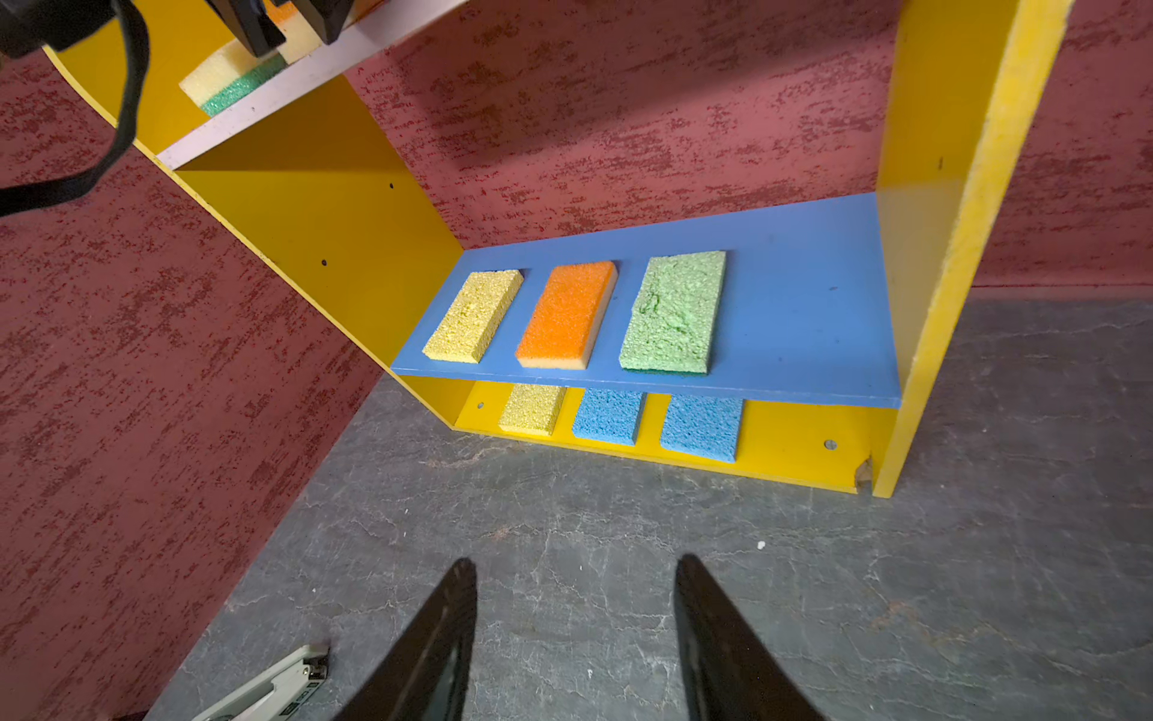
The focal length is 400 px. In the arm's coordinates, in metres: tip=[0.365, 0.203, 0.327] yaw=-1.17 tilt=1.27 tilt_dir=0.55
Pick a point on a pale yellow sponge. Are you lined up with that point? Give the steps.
Pale yellow sponge: pixel (466, 331)
Where the gripper would land if lowered straight down: (742, 717)
Error right in the image ≈ -0.188 m
Error up in the image ≈ 0.295 m
Image right, in the arm's axes = (cos(yaw), sin(yaw)) = (cos(-1.17), sin(-1.17)) = (0.390, -0.921)
Image up, in the arm's axes = (-sin(yaw), cos(yaw)) = (0.921, 0.390)
Move = error right × image right + error up × image up = -0.188 × (0.390, -0.921) + 0.295 × (0.921, 0.390) = (0.198, 0.288) m
Goal = tip + move = (0.365, 0.203) + (0.198, 0.288) = (0.563, 0.491) m
Distance to move = √(0.198² + 0.288²) = 0.349 m
Lined up (within 0.02 m)? 0.349 ≥ 0.02, so no
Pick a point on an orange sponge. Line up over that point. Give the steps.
Orange sponge: pixel (562, 331)
Where the gripper would land if lowered straight down: (742, 717)
Error right in the image ≈ -0.071 m
Error up in the image ≈ 0.246 m
Image right, in the arm's axes = (cos(yaw), sin(yaw)) = (cos(-1.17), sin(-1.17)) = (0.390, -0.921)
Image up, in the arm's axes = (-sin(yaw), cos(yaw)) = (0.921, 0.390)
Move = error right × image right + error up × image up = -0.071 × (0.390, -0.921) + 0.246 × (0.921, 0.390) = (0.199, 0.161) m
Goal = tip + move = (0.365, 0.203) + (0.199, 0.161) = (0.564, 0.364) m
Distance to move = √(0.199² + 0.161²) = 0.256 m
Lined up already (within 0.02 m)? 0.256 ≥ 0.02, so no
